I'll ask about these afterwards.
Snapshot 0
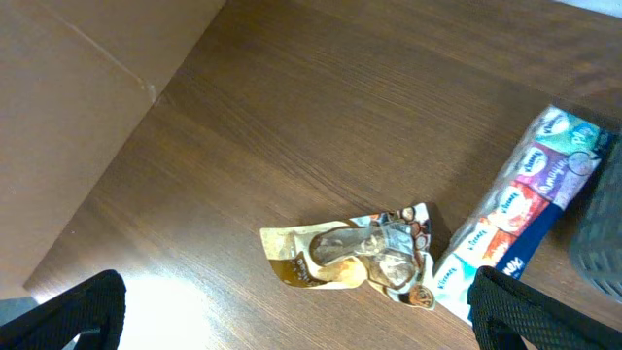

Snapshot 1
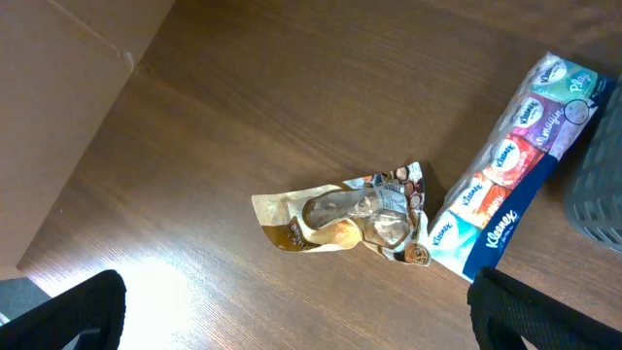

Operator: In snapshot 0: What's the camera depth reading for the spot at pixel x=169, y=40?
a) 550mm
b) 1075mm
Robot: a)
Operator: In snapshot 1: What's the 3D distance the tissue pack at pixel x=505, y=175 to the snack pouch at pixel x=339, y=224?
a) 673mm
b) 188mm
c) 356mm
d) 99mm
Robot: b)
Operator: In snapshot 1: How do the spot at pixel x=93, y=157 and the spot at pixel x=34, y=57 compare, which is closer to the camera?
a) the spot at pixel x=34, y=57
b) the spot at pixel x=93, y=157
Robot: a)
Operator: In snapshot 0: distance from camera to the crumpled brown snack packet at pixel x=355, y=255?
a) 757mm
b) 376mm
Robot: b)
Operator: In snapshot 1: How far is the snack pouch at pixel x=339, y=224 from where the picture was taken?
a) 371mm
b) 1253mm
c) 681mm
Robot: a)
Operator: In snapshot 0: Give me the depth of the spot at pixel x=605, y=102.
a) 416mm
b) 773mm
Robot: a)
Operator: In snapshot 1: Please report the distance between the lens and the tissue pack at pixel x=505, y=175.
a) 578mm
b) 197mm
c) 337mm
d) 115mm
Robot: c)
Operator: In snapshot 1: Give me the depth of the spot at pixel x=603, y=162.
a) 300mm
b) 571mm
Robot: a)
